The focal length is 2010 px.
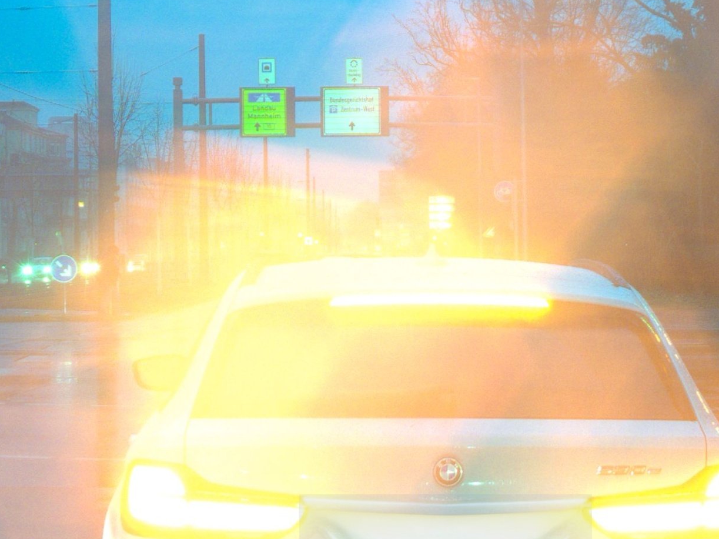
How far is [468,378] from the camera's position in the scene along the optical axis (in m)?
4.90

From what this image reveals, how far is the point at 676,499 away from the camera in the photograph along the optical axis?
488cm

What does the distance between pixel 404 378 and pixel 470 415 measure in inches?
7.3

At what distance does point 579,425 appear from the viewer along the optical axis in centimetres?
491

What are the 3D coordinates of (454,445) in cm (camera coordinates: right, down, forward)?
(23, 42, 488)

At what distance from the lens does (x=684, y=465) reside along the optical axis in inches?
193

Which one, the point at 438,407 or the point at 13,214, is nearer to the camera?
the point at 438,407

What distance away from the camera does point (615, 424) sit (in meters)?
4.88

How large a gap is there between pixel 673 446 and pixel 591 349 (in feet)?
1.05

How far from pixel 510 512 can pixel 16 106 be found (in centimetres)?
4511

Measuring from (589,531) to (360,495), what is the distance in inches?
22.1

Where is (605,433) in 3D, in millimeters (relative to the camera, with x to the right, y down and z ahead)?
(596, 395, 4873)

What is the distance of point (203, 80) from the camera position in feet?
227

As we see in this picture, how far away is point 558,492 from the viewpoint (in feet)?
15.9

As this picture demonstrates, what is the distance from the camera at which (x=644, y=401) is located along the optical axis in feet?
16.2

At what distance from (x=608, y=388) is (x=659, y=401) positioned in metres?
0.14

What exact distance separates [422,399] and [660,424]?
58 cm

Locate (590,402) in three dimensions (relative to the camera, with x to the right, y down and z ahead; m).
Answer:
(0.56, 0.32, 4.88)

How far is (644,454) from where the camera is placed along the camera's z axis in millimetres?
4895

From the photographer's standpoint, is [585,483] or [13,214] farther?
[13,214]
